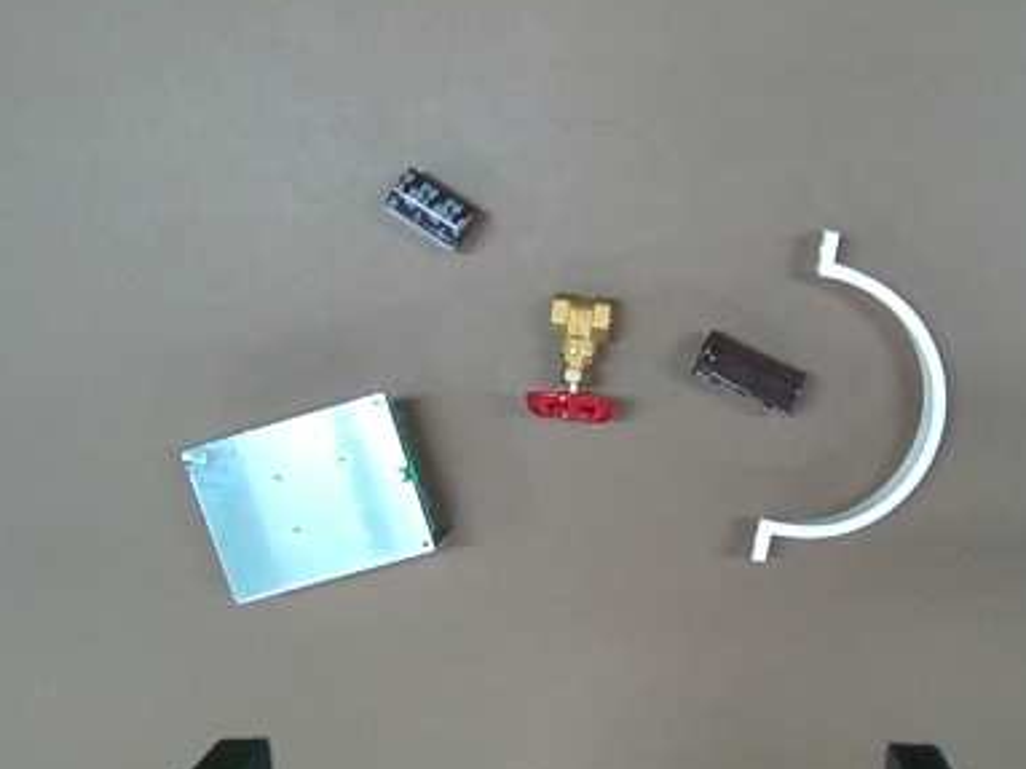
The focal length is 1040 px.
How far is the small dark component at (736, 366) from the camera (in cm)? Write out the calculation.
Real size ≈ 6.4 cm
Endpoints: (699, 350), (799, 395)
Size in the image = √((799 − 699)² + (395 − 350)²) = 110 px
Distance = focal length × real size ÷ size in the image = 1040 × 6.4 ÷ 110 = 60.5 cm
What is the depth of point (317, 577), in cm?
61.9
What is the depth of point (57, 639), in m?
0.67
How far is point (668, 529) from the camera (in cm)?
64.2
